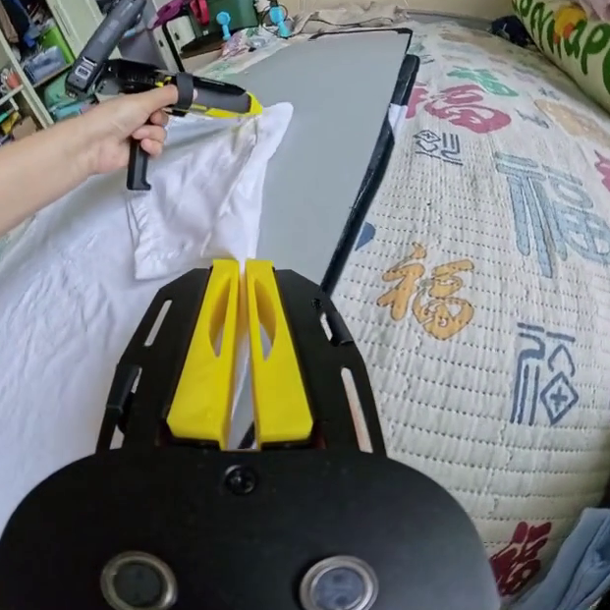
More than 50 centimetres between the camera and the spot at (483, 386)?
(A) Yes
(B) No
(B) No
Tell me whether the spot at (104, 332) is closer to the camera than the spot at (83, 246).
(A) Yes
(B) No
(A) Yes
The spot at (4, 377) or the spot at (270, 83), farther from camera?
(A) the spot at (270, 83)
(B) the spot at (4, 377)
(A) the spot at (270, 83)
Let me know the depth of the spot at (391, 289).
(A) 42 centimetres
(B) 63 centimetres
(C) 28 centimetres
(C) 28 centimetres
